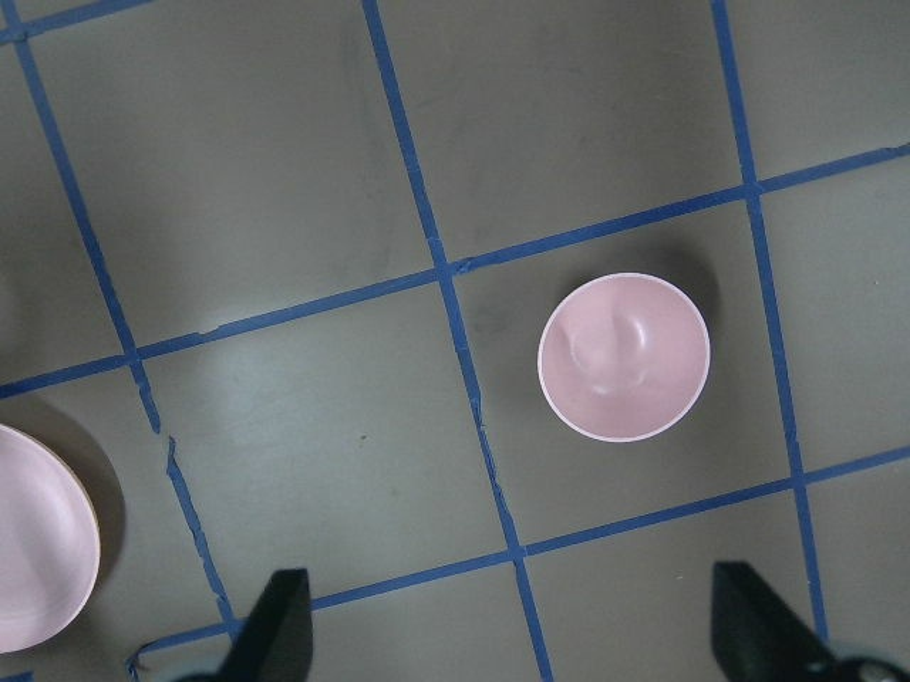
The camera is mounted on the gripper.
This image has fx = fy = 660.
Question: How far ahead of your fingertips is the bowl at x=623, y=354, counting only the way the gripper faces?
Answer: approximately 0.353 meters

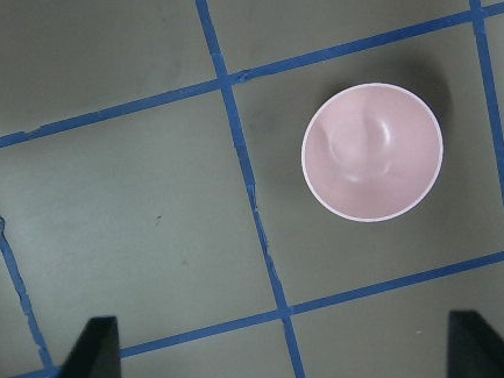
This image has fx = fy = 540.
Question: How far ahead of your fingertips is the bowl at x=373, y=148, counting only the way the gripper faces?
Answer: approximately 0.350 meters

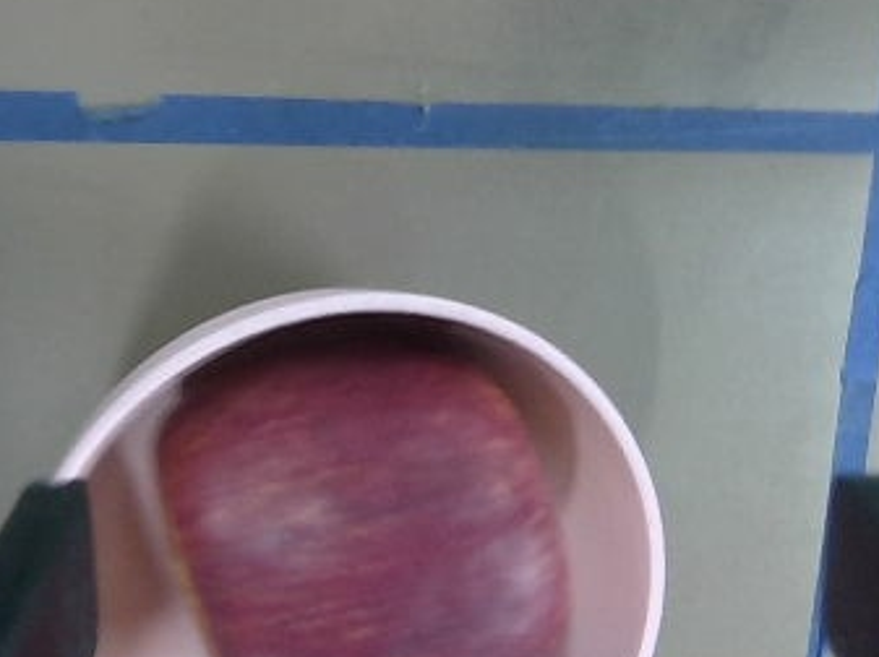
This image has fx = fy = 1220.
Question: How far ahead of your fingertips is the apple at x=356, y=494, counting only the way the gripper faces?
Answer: approximately 0.043 meters

